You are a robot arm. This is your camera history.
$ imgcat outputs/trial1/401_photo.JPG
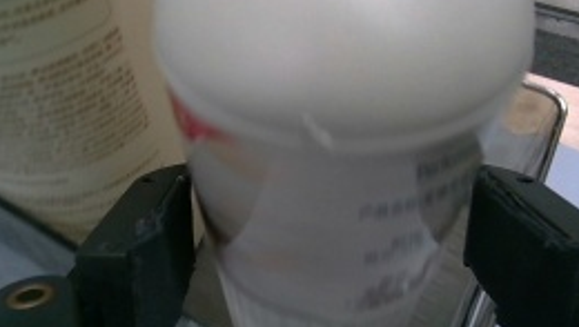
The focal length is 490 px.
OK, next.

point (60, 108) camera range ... 0.133 m
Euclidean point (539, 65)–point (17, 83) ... 1.397 m
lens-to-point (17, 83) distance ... 0.123 m
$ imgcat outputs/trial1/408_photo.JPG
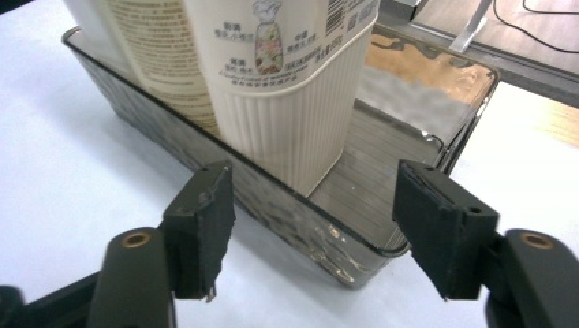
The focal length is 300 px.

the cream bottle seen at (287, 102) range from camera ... 0.125 m
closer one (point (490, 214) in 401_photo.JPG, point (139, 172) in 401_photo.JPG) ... point (490, 214) in 401_photo.JPG
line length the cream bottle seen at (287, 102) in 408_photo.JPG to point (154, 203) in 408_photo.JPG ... 0.147 m
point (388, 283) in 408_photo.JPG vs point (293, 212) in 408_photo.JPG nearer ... point (293, 212) in 408_photo.JPG
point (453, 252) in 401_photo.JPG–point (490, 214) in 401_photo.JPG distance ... 0.155 m
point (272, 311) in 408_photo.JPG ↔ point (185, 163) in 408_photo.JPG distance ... 0.126 m
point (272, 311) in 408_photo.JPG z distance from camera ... 0.179 m
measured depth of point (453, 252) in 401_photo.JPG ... 0.236 m
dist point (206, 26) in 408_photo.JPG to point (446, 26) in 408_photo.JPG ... 1.699 m
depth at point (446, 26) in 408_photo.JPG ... 1.455 m
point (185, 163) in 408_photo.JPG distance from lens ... 0.232 m
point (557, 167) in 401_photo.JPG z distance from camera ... 0.267 m
